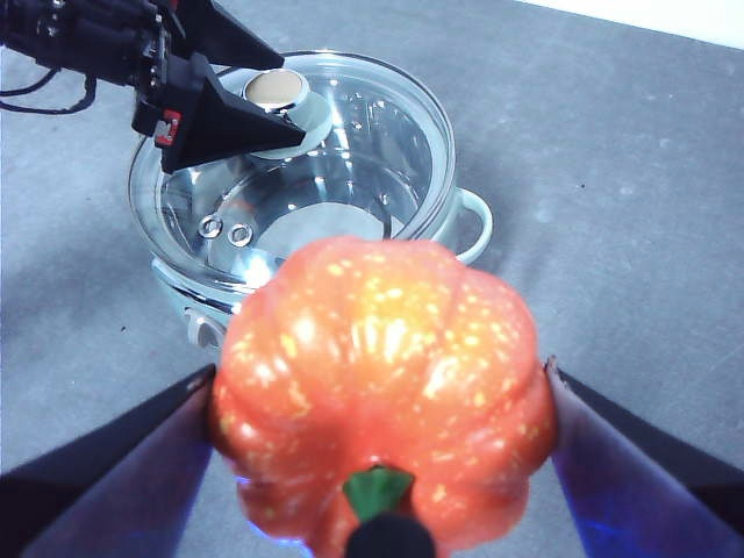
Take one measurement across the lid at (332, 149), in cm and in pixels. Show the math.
True span ≈ 24.1 cm
Edge pixels: (135, 213), (445, 114)
Apparent span = √((445 - 135)² + (213 - 114)²) = 325 px
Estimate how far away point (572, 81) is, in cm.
62.2
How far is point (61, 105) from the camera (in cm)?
67.3
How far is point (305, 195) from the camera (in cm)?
52.1
